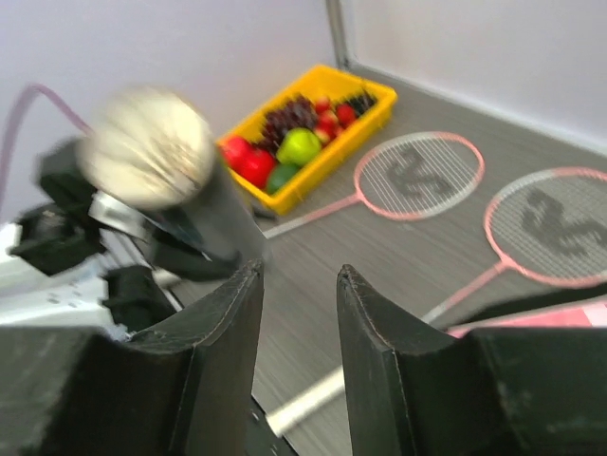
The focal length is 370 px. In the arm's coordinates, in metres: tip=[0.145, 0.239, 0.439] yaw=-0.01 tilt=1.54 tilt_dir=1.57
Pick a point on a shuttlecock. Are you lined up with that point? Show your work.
Shuttlecock: pixel (148, 152)
Where the gripper would land if lowered straight down: (385, 439)
Gap right in the image ~ -0.076 m
Gap up in the image ~ 0.070 m
Image right, in the arm's axes = (cos(yaw), sin(yaw)) = (cos(-0.01), sin(-0.01)) = (1.000, -0.010)
Image up, in the arm's axes = (-sin(yaw), cos(yaw)) = (0.010, 1.000)
Move = gap right * image right + gap up * image up = -0.076 * (1.000, -0.010) + 0.070 * (0.010, 1.000) = (-0.075, 0.071) m
New position = tip + move = (0.145, 0.239) + (-0.075, 0.071) = (0.070, 0.310) m
Length of the move = sqrt((-0.075)**2 + 0.071**2) = 0.103 m
Lined up (within 0.02 m)? 0.103 >= 0.02, so no
